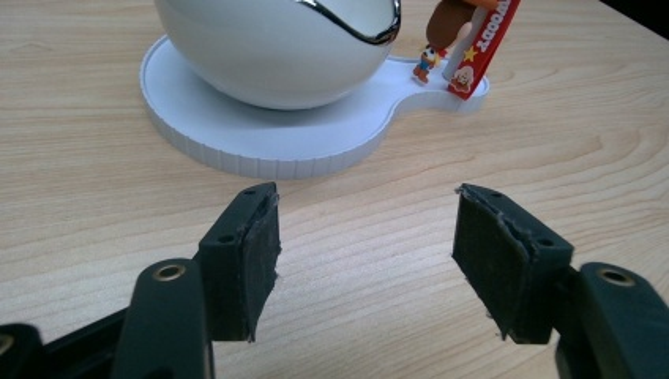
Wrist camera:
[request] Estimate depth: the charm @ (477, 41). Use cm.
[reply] 23.5
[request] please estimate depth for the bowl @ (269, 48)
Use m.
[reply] 0.151
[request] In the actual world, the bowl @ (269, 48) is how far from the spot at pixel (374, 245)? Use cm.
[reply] 10.8
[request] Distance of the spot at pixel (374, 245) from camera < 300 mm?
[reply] Yes
